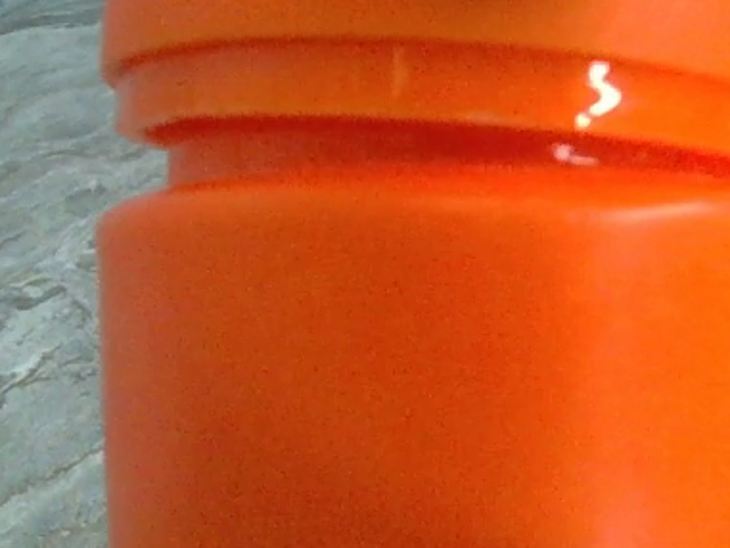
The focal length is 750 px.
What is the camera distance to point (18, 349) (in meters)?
0.388

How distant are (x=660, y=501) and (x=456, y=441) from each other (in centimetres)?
1.4

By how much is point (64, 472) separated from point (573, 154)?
13.40 inches

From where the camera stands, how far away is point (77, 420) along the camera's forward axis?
0.361m

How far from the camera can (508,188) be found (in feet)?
0.148

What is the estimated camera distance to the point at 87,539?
31.9 centimetres

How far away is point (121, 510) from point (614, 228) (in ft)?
0.132

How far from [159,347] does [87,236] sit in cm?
42.8

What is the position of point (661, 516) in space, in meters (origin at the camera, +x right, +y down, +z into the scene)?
(0.019, 0.015, 0.045)

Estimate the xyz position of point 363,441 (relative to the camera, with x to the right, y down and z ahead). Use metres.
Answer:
(0.000, 0.010, 0.045)

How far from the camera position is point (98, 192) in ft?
1.585

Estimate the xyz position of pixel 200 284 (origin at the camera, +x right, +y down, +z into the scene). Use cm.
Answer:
(-1.0, 0.1, 4.9)

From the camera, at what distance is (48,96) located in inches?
21.79

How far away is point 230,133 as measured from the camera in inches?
2.06

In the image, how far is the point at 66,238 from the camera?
45.0 cm

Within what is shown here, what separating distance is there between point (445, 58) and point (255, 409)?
0.080ft

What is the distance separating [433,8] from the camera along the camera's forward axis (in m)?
0.045
